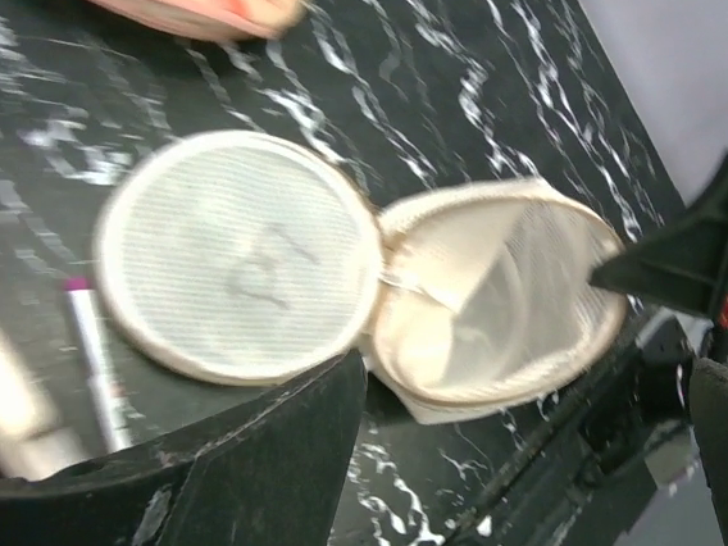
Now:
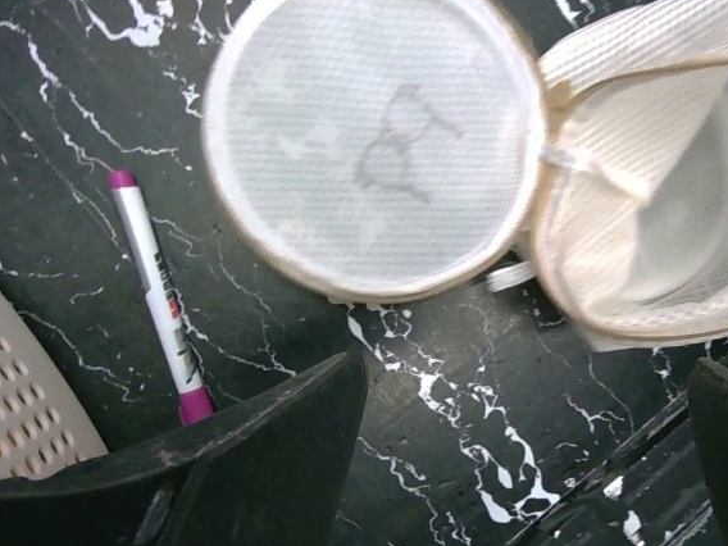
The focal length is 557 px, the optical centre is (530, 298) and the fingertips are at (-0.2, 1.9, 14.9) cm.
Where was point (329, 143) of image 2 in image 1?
[209, 261]
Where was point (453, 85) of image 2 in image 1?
[311, 226]
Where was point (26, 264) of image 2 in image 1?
out of view
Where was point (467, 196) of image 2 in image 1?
[320, 306]
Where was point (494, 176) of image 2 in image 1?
[341, 292]
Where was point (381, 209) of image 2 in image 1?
[251, 314]
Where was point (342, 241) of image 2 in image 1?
[217, 338]
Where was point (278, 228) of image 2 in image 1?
[162, 327]
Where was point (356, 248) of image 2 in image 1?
[229, 343]
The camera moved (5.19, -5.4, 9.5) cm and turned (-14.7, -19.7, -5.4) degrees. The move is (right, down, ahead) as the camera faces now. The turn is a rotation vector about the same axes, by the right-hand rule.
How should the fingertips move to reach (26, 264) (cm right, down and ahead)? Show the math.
Same point in image 1: out of view, so can't triangulate
Depth ≈ 23.0 cm
Right of the camera ≈ -21.2 cm
Down from the camera ≈ -1.4 cm
Offset = (right, down, depth) - fingertips = (-21.2, -1.4, 23.0) - (-0.2, 1.9, 14.9) = (-21.0, -3.3, 8.1) cm
Would the fingertips close on that exact spot? no
